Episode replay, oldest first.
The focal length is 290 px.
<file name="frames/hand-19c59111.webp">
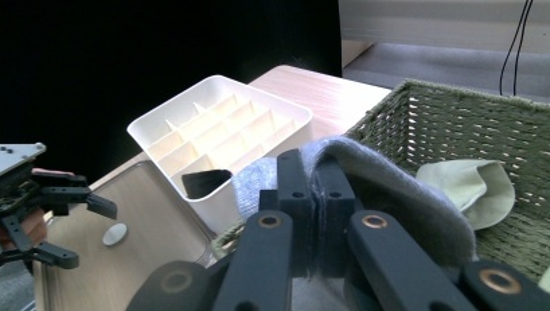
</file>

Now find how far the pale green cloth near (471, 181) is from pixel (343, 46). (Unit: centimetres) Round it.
188
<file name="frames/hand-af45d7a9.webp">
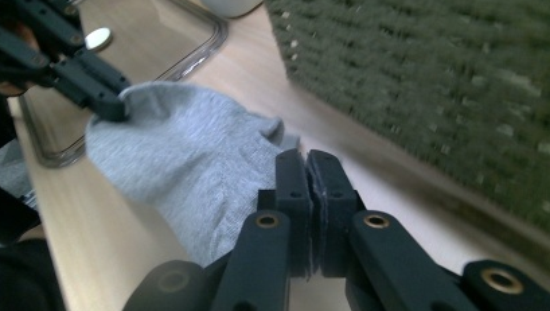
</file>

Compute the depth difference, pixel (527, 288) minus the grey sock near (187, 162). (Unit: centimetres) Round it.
-8
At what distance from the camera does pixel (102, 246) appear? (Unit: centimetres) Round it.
19
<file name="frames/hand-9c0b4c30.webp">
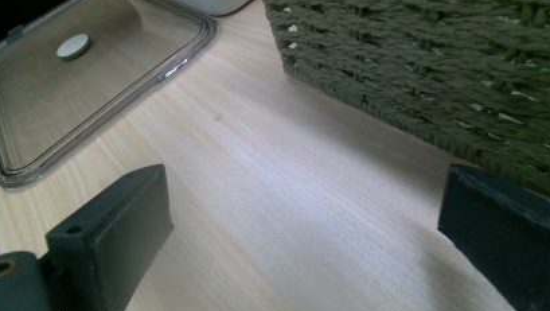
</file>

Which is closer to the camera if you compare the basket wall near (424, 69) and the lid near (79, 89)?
basket wall
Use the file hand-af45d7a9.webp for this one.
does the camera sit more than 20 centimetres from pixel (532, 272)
no
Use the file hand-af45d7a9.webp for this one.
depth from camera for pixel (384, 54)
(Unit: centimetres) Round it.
13
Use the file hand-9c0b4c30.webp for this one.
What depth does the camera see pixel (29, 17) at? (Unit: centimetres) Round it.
41
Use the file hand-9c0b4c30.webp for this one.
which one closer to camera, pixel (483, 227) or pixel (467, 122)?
pixel (483, 227)
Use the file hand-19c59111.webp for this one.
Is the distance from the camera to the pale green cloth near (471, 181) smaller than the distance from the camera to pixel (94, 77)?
yes
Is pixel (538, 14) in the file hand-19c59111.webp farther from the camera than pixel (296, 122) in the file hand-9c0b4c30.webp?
yes
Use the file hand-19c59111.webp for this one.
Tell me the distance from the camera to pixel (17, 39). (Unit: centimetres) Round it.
89
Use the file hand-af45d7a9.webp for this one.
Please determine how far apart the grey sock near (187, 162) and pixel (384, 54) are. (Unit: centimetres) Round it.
10
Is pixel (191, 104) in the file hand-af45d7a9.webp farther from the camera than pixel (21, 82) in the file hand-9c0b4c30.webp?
no
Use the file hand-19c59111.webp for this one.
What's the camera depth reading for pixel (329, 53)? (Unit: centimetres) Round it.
140
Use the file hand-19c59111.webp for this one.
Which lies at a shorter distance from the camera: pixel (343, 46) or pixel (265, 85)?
pixel (265, 85)
